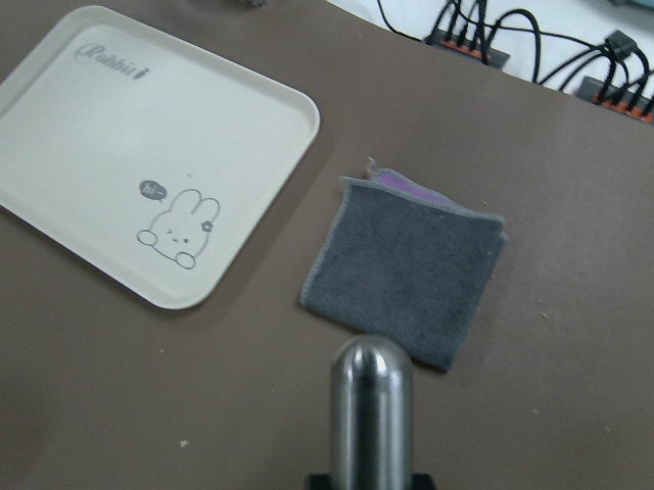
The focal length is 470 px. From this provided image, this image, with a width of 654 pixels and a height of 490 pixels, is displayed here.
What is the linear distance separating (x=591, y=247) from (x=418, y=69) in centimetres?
21.3

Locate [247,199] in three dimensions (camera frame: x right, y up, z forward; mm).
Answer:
(-68, 37, 401)

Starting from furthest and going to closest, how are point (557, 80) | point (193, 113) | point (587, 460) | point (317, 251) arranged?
point (557, 80)
point (193, 113)
point (317, 251)
point (587, 460)

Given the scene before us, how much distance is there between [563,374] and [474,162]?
17.6 cm

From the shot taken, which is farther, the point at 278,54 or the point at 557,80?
the point at 557,80

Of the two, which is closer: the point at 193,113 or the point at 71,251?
the point at 71,251

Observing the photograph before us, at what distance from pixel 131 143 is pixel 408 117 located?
0.25 metres

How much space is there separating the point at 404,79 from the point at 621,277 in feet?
0.80

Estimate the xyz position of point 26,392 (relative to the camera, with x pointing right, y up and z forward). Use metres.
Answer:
(-0.232, -0.114, 0.361)

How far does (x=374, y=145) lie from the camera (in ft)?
1.34

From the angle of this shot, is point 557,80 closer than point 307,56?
No

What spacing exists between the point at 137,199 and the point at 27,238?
102 mm

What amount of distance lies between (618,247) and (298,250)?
24.4 cm

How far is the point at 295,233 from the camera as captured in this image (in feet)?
1.27

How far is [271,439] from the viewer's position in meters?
0.33

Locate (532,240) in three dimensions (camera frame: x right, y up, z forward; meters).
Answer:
(0.157, 0.002, 0.363)

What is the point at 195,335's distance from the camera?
36.4 centimetres

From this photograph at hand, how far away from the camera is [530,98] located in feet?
1.34

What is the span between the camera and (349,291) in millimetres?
351

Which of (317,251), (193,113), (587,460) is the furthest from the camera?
(193,113)

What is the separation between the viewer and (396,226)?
0.37 metres

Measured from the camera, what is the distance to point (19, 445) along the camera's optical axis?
34.7 centimetres

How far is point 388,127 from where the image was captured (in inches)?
16.29
